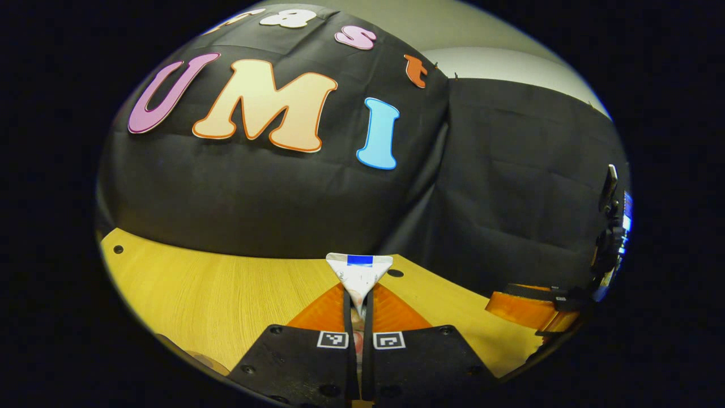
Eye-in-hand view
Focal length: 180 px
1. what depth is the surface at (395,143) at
22.5 inches
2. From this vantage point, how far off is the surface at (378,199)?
23.0 inches
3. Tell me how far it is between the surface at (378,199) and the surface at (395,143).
9.0 inches
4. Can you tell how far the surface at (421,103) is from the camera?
24.1 inches
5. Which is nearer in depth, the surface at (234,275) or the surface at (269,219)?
the surface at (234,275)
